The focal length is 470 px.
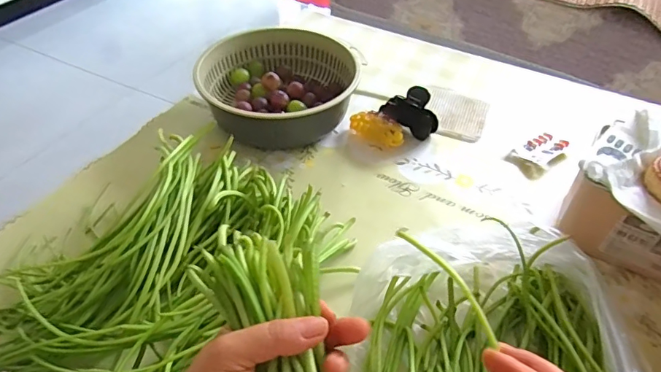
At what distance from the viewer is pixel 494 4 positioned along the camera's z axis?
1.16 metres

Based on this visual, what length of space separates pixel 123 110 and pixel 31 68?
36.3 cm

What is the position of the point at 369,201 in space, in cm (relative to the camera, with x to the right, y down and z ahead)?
(4.8, 1.9, 58.1)

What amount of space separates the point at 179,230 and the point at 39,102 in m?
1.29

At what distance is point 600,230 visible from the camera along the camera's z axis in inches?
20.03

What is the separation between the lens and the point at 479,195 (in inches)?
23.70

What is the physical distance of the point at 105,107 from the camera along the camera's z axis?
60.21 inches

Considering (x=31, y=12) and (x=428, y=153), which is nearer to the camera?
(x=428, y=153)

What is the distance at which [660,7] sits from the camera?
110.8 centimetres

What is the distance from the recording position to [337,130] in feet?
2.23

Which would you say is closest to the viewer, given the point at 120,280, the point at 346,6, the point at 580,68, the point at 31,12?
the point at 120,280

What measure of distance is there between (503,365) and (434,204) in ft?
1.04

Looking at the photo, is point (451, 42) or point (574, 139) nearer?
point (574, 139)

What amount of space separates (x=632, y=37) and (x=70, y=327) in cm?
121.8

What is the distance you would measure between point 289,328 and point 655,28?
1.18 meters

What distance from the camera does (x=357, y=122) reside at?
2.190 ft

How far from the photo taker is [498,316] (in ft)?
1.52

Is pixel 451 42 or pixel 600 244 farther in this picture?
pixel 451 42

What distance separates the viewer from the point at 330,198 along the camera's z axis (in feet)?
1.90

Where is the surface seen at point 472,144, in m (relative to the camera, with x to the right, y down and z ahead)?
(0.198, -0.059, 0.664)

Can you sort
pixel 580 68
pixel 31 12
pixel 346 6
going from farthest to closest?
pixel 31 12 → pixel 346 6 → pixel 580 68

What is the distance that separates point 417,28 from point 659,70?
572 mm

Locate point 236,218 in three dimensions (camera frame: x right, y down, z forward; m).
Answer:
(-0.102, 0.035, 0.515)
